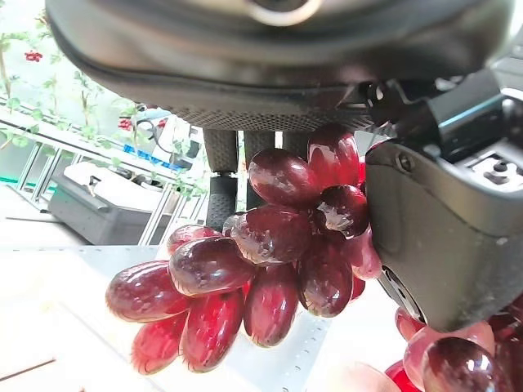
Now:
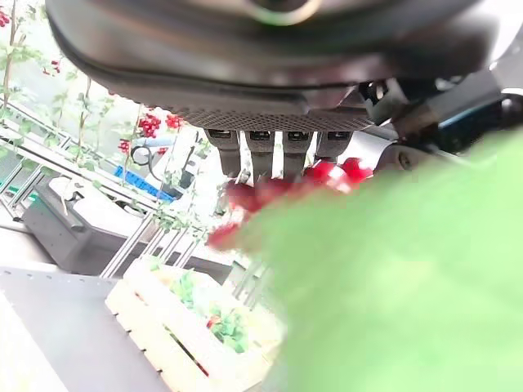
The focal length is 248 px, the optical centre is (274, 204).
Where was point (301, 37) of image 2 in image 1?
on the gripper
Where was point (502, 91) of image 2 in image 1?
on the gripper
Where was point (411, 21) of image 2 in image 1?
on the gripper
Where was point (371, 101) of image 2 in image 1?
on the gripper
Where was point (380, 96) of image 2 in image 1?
on the gripper
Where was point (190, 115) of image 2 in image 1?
on the gripper
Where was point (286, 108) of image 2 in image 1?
on the gripper
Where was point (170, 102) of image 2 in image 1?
on the gripper
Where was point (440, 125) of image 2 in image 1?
on the gripper
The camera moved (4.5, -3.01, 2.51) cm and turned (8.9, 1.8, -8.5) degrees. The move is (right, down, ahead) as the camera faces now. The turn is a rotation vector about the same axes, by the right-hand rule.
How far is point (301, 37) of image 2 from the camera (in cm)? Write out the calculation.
In image 1: it moves with the camera, so can't triangulate
Estimated depth ≈ 4.5 cm
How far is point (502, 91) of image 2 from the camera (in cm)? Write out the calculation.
In image 1: it moves with the camera, so can't triangulate
Estimated depth ≈ 5.5 cm
